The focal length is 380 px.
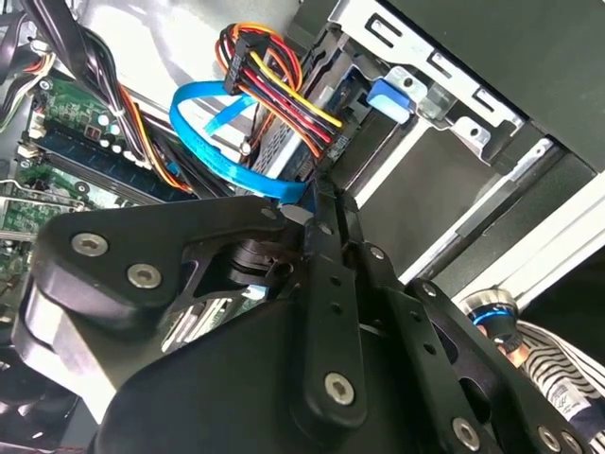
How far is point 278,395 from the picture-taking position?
0.07 meters

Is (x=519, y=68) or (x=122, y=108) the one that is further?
(x=122, y=108)

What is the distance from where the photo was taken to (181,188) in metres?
0.28

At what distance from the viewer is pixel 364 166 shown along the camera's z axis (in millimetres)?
163

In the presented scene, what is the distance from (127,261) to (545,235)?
0.43m

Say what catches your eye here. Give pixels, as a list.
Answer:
- blue cable (205, 152)

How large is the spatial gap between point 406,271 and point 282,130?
0.09 meters

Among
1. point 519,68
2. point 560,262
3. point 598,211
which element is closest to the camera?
point 519,68

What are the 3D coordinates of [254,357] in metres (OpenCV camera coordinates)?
(-0.009, 0.025, 0.071)

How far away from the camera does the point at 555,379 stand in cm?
53.3

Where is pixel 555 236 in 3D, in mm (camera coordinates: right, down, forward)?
(268, 12, 391)

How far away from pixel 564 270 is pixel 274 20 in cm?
40.7

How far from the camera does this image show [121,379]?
65 mm

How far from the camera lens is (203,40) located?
26.8cm

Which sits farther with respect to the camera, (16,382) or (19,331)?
(16,382)

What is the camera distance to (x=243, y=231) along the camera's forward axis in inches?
3.96

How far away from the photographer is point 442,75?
12.6cm

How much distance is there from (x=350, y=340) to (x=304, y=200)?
80mm
